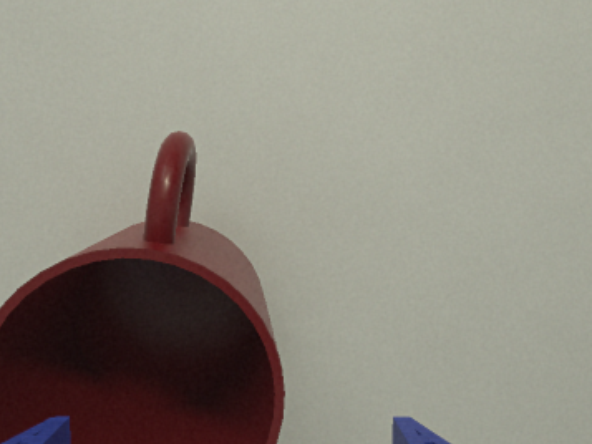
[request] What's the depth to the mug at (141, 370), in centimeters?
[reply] Approximately 24.6 cm.
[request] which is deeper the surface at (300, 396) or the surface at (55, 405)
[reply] The surface at (300, 396) is further away.
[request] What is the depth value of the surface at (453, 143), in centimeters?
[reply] About 25.7 cm from the camera.
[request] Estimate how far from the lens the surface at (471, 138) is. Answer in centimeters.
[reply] Roughly 25.8 cm.
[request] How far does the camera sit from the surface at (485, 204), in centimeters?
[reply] Maybe 26.2 cm.
